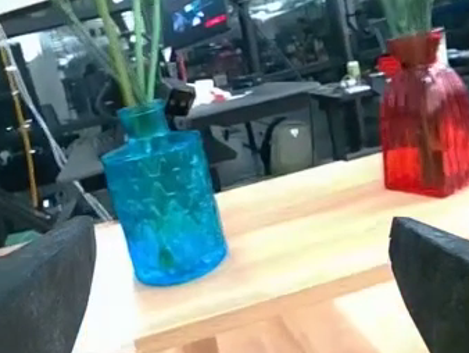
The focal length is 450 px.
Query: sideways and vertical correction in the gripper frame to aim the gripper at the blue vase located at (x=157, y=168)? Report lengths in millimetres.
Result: left 40mm, down 43mm
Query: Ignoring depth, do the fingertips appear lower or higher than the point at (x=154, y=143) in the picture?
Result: lower
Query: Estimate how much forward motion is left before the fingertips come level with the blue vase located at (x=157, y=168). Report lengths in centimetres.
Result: ~15cm
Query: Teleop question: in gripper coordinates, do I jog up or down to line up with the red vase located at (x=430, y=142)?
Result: down
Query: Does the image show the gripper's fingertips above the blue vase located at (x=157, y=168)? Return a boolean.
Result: false
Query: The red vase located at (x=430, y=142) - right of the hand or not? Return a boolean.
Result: true
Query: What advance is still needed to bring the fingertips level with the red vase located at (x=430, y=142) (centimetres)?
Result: ~19cm
